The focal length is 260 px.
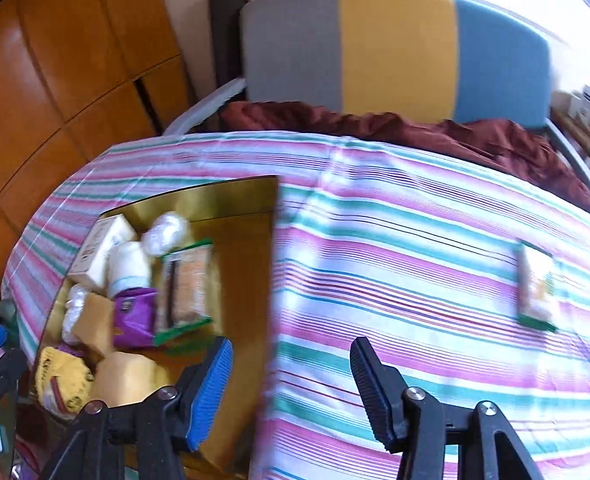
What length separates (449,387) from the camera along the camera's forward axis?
15.7cm

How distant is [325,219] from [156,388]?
24.7 centimetres

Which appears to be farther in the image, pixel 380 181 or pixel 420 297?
pixel 380 181

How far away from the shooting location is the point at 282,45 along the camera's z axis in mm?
744

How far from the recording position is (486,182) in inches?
12.17

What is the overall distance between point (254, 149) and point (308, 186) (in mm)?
149

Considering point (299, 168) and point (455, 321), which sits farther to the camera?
point (299, 168)

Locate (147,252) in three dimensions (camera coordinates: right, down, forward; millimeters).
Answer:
(-165, 10, 262)

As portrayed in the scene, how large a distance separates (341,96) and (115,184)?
0.740 m

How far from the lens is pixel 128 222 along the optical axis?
31.8cm

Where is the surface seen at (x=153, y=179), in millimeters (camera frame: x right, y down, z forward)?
(-259, -120, 429)

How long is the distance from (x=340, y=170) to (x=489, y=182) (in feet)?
0.765

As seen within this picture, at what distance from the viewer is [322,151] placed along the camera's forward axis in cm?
38.1

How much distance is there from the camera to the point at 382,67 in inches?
26.92

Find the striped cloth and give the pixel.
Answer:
[403,247]

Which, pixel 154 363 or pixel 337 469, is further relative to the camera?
pixel 154 363

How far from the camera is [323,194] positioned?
1.042 ft

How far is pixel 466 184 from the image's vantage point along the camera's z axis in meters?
0.309
